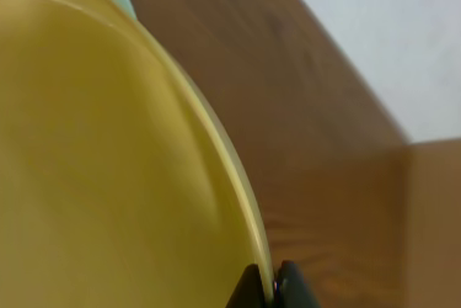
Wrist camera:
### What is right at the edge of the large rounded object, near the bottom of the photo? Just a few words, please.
The dark gripper tips

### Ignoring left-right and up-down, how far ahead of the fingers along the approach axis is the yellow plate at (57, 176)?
0.044 m

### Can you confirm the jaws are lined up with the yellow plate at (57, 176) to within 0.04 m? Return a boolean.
false

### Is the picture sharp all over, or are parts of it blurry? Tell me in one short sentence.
The picture is soft, and the background is quite blurry.

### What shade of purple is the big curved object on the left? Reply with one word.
Yellow

